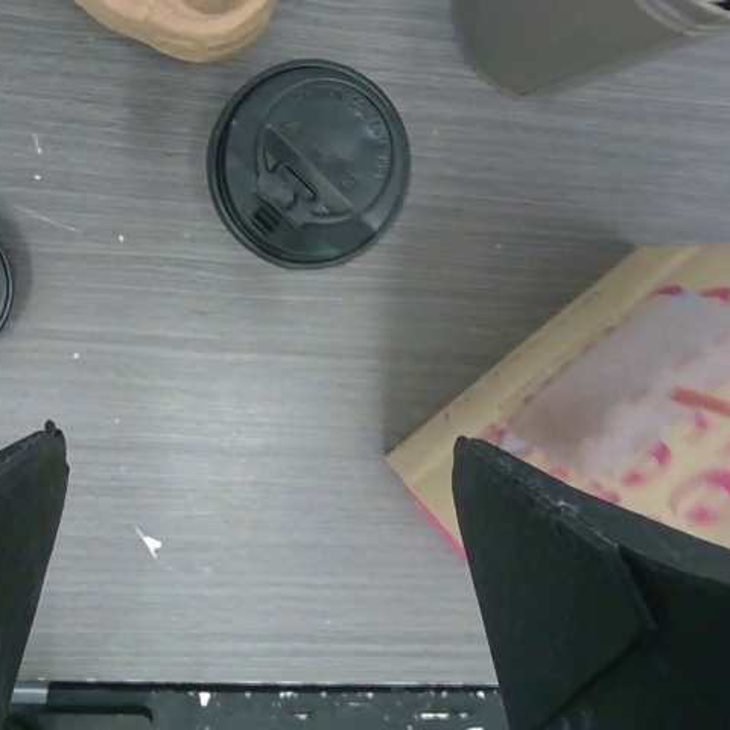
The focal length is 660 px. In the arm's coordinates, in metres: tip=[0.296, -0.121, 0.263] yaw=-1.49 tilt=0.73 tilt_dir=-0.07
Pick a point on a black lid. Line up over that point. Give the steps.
Black lid: at (307, 152)
Spot straight below the gripper: (207, 336)
Gap right in the image: about 0.039 m
Gap up in the image: about 0.089 m
Image right, in the arm's axes = (cos(yaw), sin(yaw)) = (cos(-1.49), sin(-1.49)) = (0.081, -0.997)
Image up, in the arm's axes = (-sin(yaw), cos(yaw)) = (0.997, 0.081)
Move = gap right * image right + gap up * image up = 0.039 * (0.081, -0.997) + 0.089 * (0.997, 0.081) = (0.092, -0.032) m
Target = tip + move = (0.296, -0.121) + (0.092, -0.032) = (0.388, -0.153) m
Length of the move = sqrt(0.092^2 + (-0.032)^2) = 0.097 m
Lined up before the move (within 0.02 m)? 0.097 >= 0.02, so no
